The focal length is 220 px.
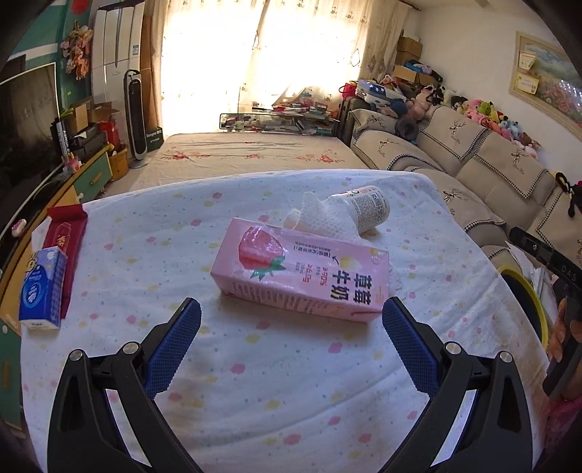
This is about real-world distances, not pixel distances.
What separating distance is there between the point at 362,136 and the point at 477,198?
1117mm

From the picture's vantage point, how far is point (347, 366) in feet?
0.450

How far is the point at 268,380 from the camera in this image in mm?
125

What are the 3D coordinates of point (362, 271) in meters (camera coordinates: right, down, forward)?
(0.050, 0.022, 0.149)

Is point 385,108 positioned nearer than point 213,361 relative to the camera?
No

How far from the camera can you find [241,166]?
4.785 ft

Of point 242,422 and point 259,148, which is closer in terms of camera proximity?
point 242,422

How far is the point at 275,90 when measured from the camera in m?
2.152

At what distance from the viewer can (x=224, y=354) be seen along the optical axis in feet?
0.437

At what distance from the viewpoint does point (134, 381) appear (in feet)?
0.146

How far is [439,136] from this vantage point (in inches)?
59.29

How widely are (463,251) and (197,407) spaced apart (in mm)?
357

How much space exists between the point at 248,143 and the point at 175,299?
1.885m

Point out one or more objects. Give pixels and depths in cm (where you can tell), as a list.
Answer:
- white bottle [367,207]: 21.5 cm
- crumpled white tissue [323,217]: 18.0 cm
- red box [67,240]
- flowered tablecloth [254,382]: 12.3 cm
- blue tissue pack [42,287]
- pink strawberry milk carton [301,271]: 14.5 cm

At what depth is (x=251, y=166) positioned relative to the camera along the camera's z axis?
147.8 cm

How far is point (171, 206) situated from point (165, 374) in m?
0.188

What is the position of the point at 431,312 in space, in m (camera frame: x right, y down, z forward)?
(0.137, 0.070, 0.177)
